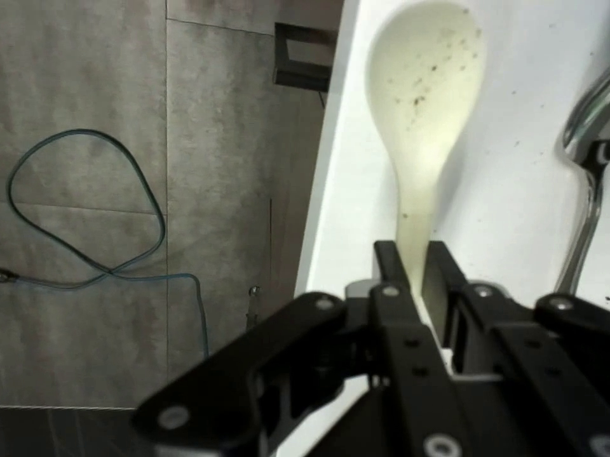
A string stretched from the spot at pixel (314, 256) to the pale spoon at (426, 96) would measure 10.6 centimetres.
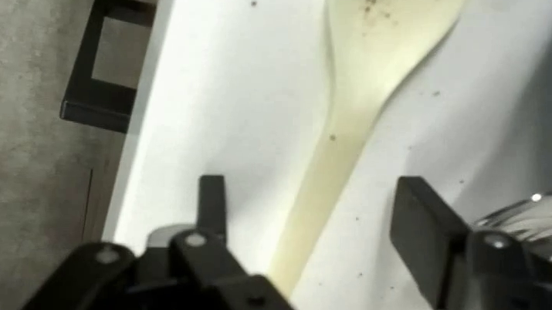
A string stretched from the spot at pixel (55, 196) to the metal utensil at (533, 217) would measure 108.7 centimetres.
